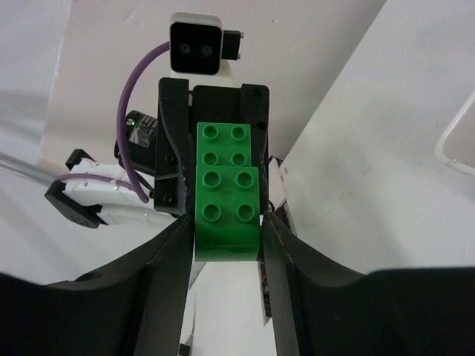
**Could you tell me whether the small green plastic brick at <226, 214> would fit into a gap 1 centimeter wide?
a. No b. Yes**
a. No

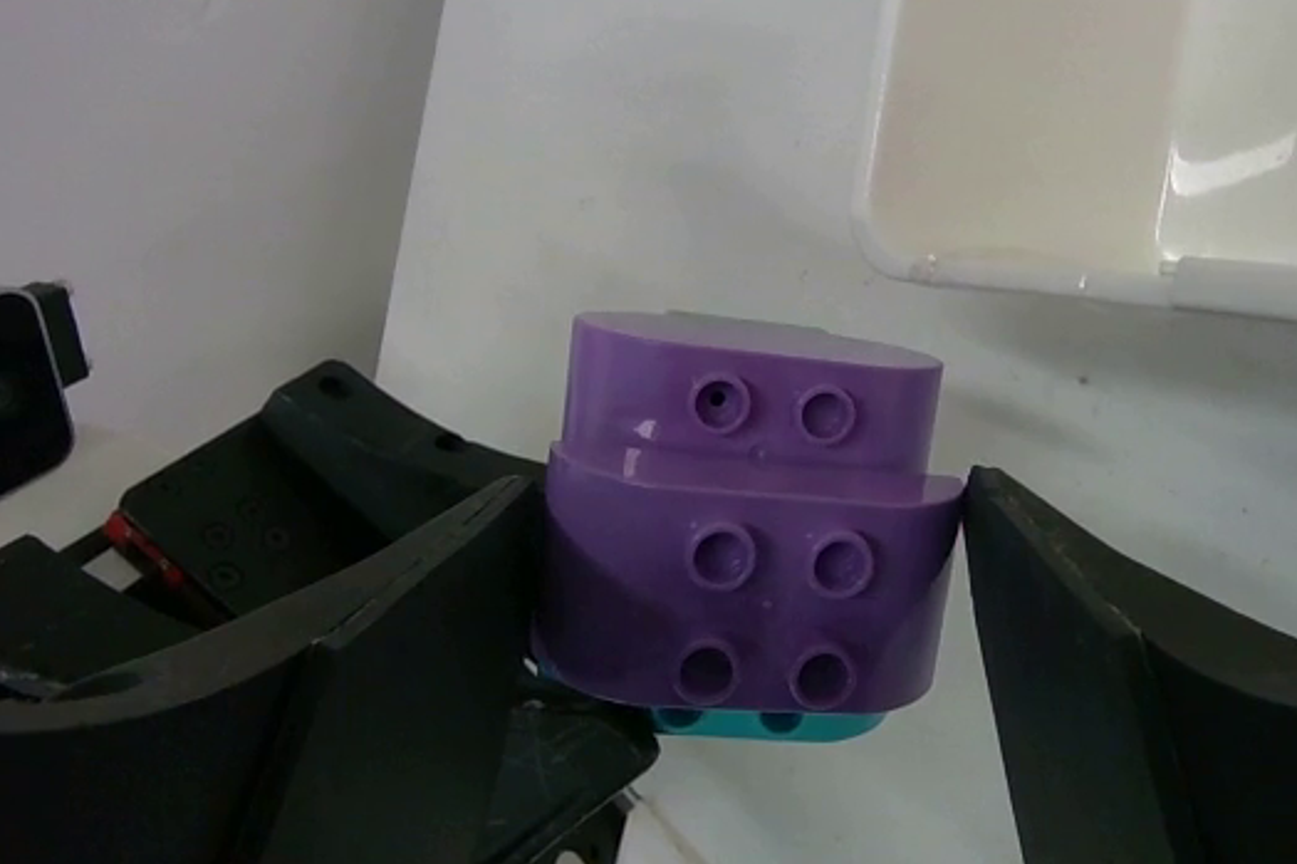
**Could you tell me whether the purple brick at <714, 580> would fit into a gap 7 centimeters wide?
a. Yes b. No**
a. Yes

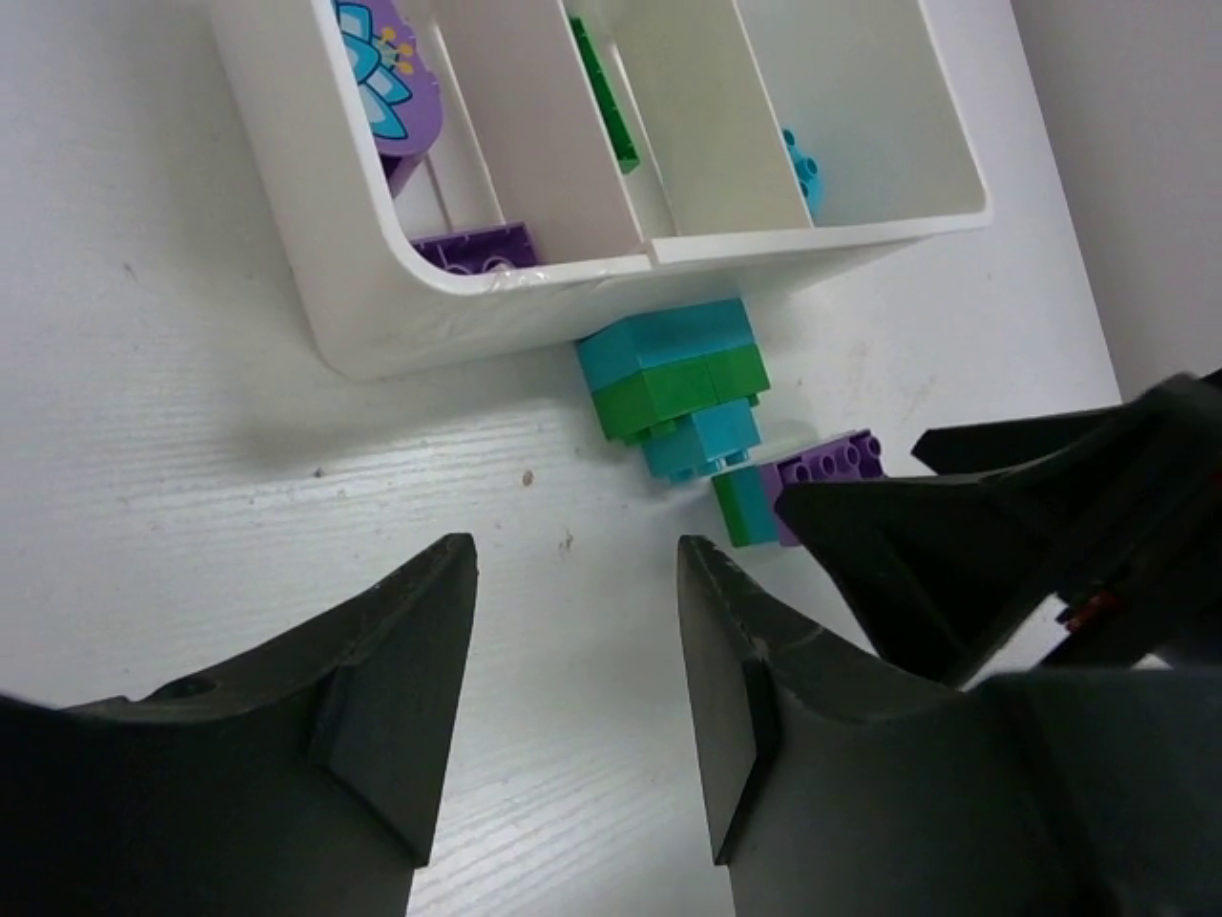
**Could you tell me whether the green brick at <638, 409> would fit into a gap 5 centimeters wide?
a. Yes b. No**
a. Yes

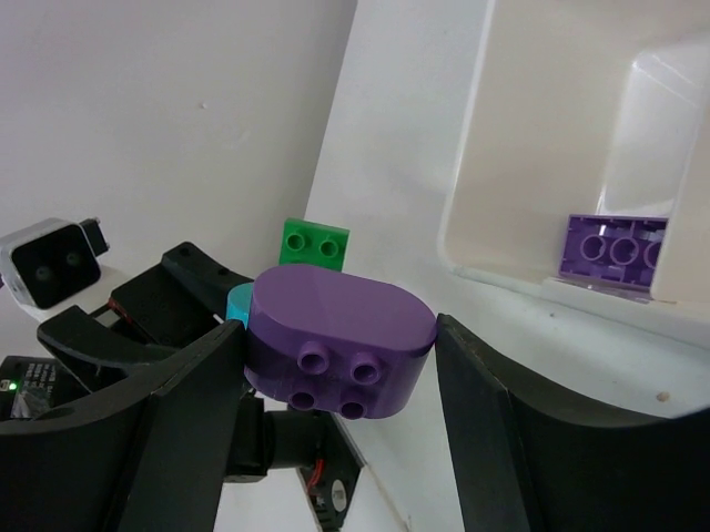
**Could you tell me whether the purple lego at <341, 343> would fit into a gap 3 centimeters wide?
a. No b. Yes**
a. No

